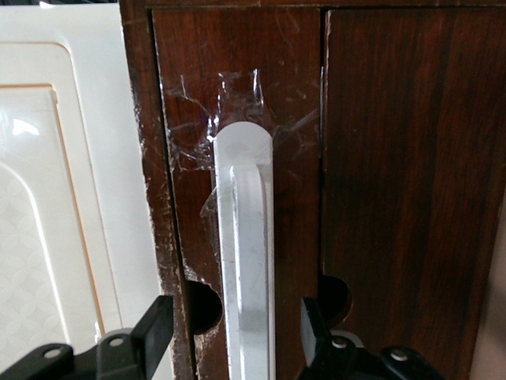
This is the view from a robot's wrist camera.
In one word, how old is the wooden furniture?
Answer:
Unknown
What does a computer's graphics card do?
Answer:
It processes and produces the images that are shown on the screen.
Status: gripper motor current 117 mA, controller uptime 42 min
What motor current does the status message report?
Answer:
117 mA
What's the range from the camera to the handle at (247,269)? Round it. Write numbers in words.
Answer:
Fourteen centimetres.
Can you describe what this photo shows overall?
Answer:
The photo is a close view of dark wooden furniture with a handle attached to its front. A pale panel is on the left, and parts of a gripper reach in from the bottom edge.
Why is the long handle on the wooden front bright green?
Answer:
The long handle isn't green; it is white.
